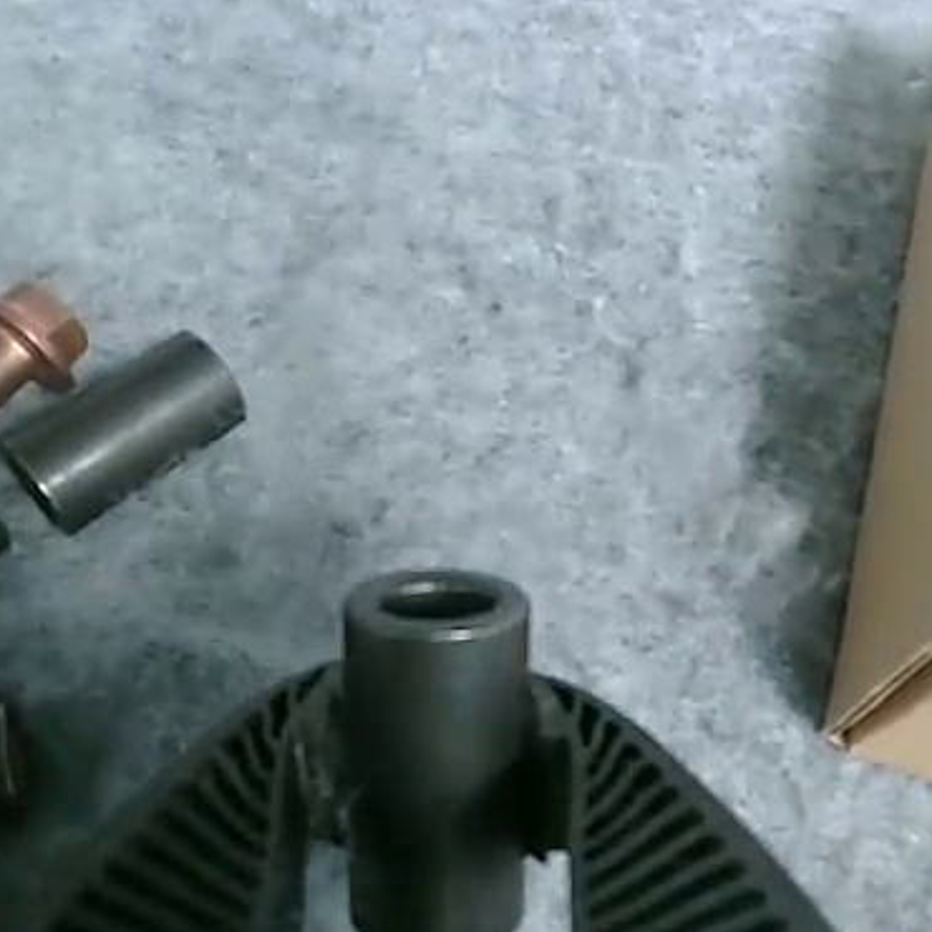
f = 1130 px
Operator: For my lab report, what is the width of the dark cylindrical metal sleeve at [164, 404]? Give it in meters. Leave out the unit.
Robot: 0.017
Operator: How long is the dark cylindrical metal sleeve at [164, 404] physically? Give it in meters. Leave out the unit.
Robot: 0.034
